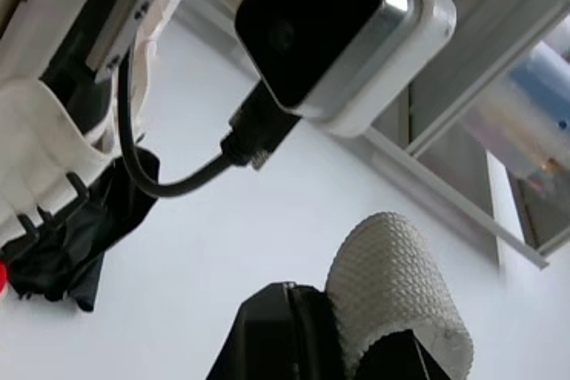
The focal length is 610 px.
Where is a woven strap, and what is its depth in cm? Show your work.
Location: (397, 294)
Edge pixels: (337, 320), (447, 291)
Span in pixels = sqrt((447 - 337)^2 + (320 - 291)^2) = 114 px
Real span: about 1.5 cm
Depth = focal length * real span / span in pixels = 610 * 1.5 / 114 = 8.0 cm
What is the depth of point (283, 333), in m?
0.074
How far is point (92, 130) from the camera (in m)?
0.291
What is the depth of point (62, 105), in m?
0.271
